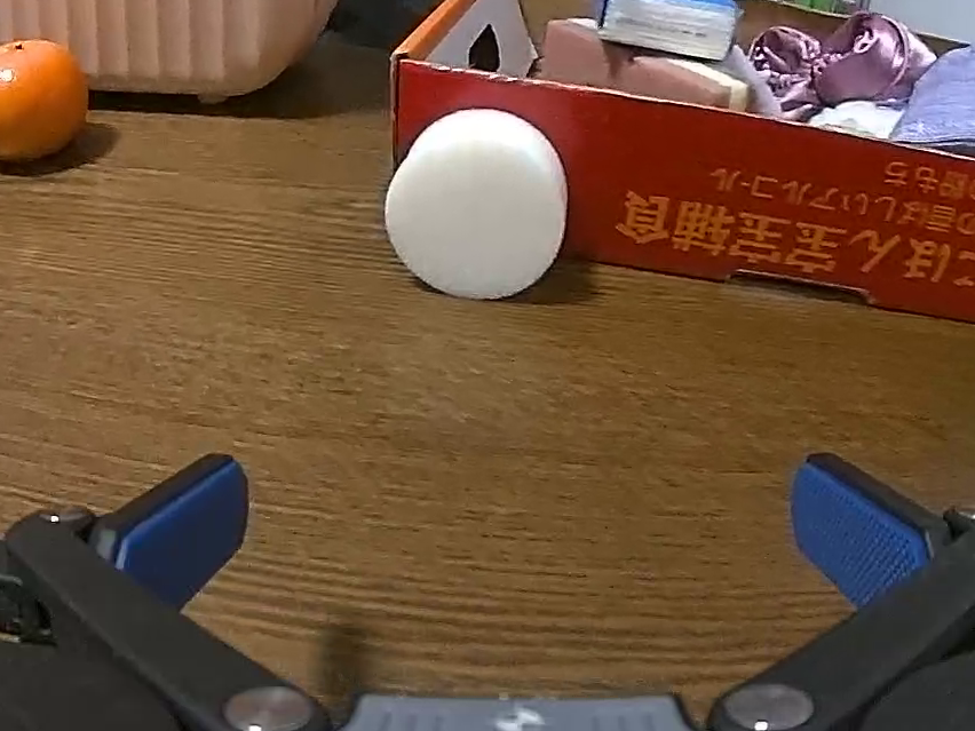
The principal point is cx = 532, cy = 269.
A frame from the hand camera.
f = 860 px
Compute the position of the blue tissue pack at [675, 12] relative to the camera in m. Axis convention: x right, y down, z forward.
0.060, -0.094, 0.325
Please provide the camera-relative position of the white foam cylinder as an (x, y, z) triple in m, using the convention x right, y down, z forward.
-0.015, -0.021, 0.281
